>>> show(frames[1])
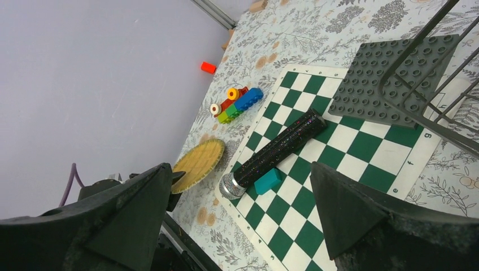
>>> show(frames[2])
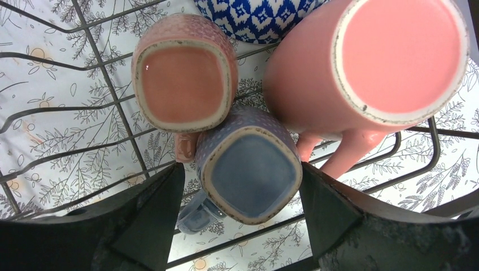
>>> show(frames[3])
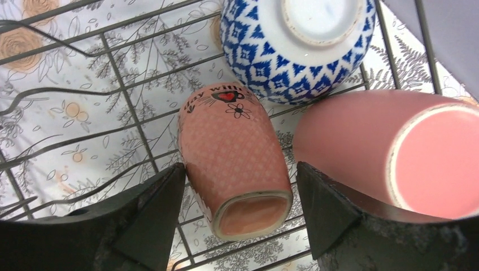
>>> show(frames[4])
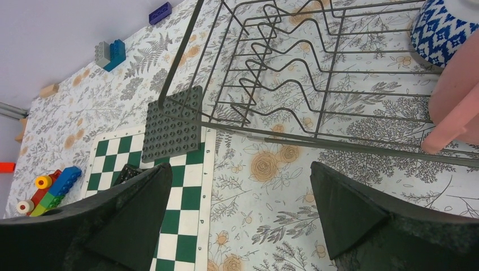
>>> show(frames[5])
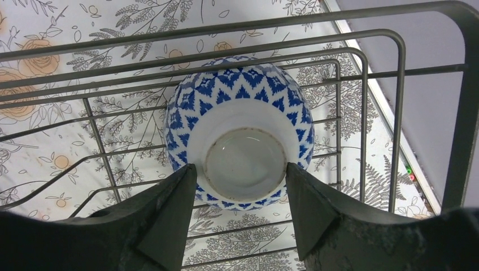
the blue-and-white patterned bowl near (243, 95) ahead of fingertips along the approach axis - 28 mm
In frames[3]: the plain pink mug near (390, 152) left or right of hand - Right
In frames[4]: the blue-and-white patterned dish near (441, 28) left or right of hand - Right
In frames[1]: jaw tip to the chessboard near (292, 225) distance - 258 mm
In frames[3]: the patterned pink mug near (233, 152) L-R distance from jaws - Left 3 mm
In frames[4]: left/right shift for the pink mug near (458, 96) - Right 177 mm
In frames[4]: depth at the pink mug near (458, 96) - 197 mm
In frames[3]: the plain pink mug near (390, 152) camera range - 104 mm
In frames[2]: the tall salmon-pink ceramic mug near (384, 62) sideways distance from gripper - Right 57 mm
